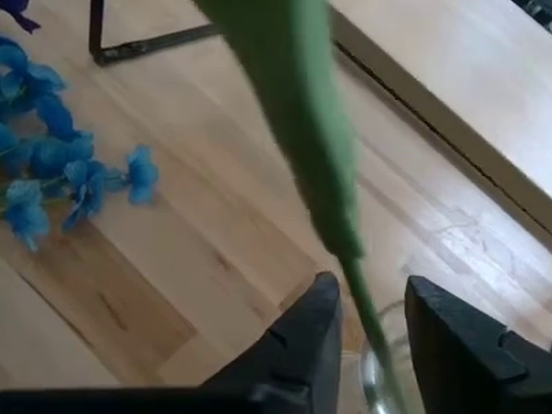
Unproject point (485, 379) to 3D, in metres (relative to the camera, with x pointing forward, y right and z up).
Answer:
(0.058, 0.029, -0.024)

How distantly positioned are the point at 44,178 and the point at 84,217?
1.10 inches

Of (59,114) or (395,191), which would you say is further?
(395,191)

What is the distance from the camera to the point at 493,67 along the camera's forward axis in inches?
8.72

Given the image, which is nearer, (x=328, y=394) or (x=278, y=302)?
(x=328, y=394)

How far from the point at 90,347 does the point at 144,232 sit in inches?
2.76

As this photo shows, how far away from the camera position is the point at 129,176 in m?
0.278

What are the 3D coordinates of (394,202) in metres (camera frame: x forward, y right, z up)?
(0.359, 0.099, 0.003)

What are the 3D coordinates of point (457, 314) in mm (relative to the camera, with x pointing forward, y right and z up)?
(76, 33, -20)

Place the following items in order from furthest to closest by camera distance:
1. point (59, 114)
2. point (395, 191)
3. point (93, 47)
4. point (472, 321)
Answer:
point (395, 191)
point (93, 47)
point (59, 114)
point (472, 321)

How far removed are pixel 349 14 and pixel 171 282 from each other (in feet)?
0.548

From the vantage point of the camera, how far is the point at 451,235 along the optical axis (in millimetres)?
359

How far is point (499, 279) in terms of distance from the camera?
34.7 cm

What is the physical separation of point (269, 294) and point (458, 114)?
15.2 centimetres

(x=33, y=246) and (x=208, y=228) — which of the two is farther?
(x=208, y=228)

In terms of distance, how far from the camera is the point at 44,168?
0.822 feet

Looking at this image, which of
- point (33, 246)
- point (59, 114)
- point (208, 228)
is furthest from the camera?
point (208, 228)

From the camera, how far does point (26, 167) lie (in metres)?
0.250

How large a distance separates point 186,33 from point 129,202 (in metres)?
0.187

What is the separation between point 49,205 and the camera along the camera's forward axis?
0.844 feet

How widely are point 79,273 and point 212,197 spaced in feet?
0.302

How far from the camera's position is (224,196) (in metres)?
0.303

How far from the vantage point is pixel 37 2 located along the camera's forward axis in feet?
1.156
